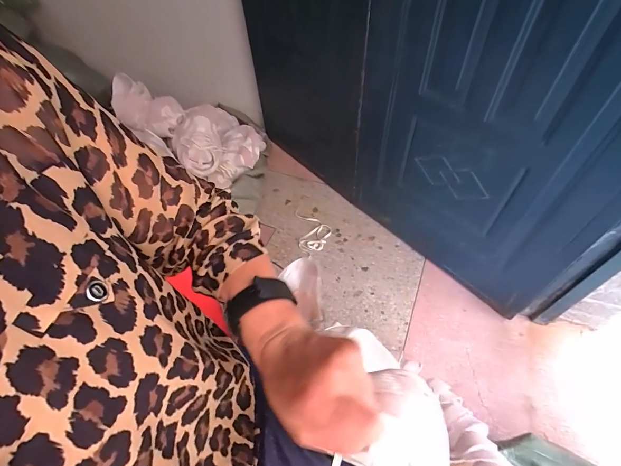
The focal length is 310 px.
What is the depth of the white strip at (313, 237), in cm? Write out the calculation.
Opposite edges: (309, 216), (309, 257)
Actual size ≈ 15.1 cm
Size in pixels = 257 - 216 = 41 px
Depth = focal length * actual size / size in pixels = 310 * 15.1 / 41 = 114.2 cm
